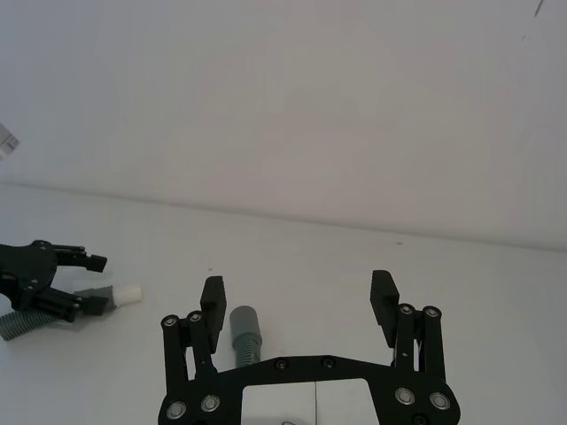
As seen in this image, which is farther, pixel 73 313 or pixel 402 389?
pixel 73 313

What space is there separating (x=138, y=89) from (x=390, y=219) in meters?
0.428

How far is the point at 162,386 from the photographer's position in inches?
11.82

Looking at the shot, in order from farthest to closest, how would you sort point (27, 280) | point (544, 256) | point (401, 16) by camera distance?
point (544, 256) > point (401, 16) > point (27, 280)

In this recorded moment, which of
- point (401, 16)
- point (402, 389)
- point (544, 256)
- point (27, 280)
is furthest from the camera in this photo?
point (544, 256)

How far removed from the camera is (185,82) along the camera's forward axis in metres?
0.488

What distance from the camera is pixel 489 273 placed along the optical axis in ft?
1.520

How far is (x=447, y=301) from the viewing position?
414 millimetres

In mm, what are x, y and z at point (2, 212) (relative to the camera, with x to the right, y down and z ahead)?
(-430, -1, 524)

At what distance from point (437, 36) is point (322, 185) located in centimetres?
24.6

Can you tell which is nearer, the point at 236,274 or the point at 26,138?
the point at 236,274

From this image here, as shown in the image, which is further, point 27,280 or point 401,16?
point 401,16

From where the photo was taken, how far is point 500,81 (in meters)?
0.431

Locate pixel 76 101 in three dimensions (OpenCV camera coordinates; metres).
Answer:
(-0.318, -0.170, 0.525)

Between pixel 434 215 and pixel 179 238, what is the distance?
1.264 ft

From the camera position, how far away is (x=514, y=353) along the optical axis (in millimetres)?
357

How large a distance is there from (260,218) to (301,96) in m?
0.191

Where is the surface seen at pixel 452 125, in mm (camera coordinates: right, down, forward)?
(225, -118, 466)

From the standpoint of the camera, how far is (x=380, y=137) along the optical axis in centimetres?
48.8

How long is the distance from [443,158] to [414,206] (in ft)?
0.279

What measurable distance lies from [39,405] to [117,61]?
424mm

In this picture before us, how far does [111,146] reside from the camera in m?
0.559

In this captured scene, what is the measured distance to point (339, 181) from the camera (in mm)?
533
